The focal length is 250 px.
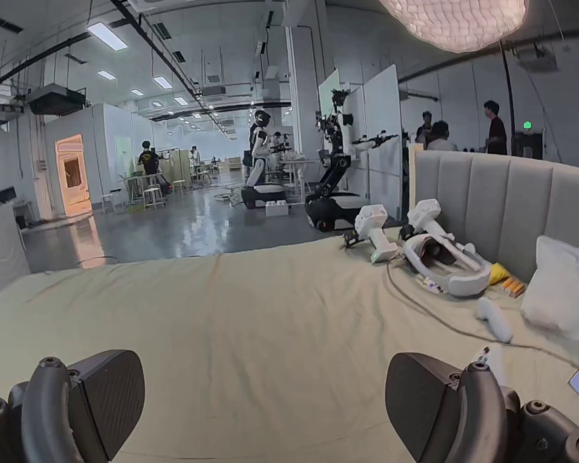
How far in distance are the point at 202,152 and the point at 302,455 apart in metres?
6.906

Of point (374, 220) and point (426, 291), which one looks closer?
point (426, 291)

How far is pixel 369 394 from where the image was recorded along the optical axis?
338 mm

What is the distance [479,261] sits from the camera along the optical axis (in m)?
0.592

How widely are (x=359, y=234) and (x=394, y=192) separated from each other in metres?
2.080

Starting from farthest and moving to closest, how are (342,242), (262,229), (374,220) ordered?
(262,229), (342,242), (374,220)

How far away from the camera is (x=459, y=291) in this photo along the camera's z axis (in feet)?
1.763

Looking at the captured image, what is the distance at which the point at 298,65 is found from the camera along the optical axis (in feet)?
16.533

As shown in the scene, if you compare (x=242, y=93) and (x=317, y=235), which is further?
(x=242, y=93)

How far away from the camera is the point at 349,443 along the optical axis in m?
0.258

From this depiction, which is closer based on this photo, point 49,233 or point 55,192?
point 49,233

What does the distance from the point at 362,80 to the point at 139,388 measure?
7500 millimetres

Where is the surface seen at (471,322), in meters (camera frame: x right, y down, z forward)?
(0.412, 0.199, 0.454)

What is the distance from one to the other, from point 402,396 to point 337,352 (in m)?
0.397

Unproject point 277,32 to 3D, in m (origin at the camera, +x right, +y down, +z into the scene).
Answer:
(-0.200, -5.071, 5.197)

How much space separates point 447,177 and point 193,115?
680.5 cm

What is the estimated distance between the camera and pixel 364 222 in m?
0.846

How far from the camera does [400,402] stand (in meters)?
0.079

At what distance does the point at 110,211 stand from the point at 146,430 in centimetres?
620.6

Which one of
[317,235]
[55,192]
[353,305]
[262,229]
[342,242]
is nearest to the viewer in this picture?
[353,305]

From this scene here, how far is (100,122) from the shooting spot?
4904 millimetres

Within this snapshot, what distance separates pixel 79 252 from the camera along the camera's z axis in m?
2.633

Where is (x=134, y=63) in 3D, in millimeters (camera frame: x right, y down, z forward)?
(-3975, -4506, 4879)
